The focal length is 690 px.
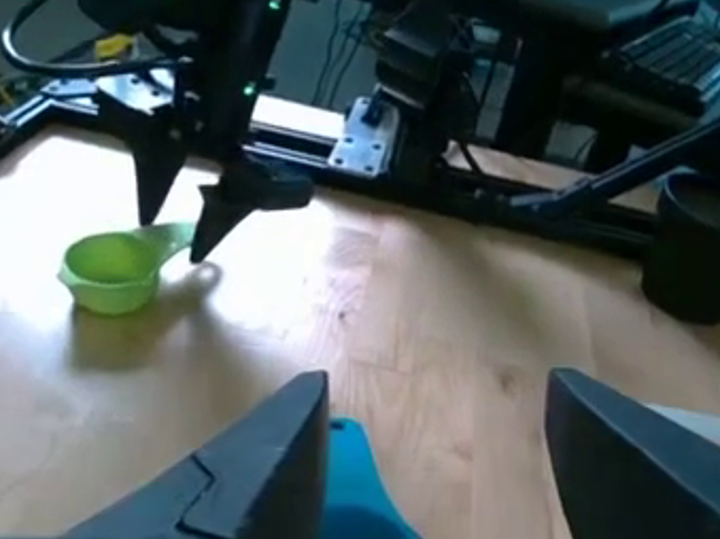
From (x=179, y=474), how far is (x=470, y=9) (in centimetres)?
61.4

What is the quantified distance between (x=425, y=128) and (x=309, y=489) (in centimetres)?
61.1

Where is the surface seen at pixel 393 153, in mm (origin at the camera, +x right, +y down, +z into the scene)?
(36, -120, 721)

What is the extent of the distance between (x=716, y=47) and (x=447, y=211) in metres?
0.741

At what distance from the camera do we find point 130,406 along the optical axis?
1.442 ft

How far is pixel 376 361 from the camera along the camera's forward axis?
514 millimetres

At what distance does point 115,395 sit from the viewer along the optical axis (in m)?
0.444

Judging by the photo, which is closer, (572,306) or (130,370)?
(130,370)

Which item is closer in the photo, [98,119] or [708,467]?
[708,467]

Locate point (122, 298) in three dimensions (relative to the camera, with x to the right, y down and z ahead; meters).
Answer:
(-0.170, 0.021, 0.495)

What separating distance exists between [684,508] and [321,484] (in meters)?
0.049

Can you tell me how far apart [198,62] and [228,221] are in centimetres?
11.3

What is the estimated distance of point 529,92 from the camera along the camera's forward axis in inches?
39.89

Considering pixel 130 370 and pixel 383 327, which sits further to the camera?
pixel 383 327

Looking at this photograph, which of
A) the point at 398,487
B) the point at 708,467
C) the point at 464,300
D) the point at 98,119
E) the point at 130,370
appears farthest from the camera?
the point at 98,119

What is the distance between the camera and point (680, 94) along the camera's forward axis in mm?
928

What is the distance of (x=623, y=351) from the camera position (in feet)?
1.894

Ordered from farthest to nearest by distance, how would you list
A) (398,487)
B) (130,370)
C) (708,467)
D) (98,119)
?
(98,119) > (130,370) > (398,487) > (708,467)

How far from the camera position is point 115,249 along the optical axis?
1.714 ft

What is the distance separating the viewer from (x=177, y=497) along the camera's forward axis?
66 mm

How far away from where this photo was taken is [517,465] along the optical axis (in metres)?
0.451

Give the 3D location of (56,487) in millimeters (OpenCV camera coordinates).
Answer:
(-170, 122, 382)

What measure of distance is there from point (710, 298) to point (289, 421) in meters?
0.625
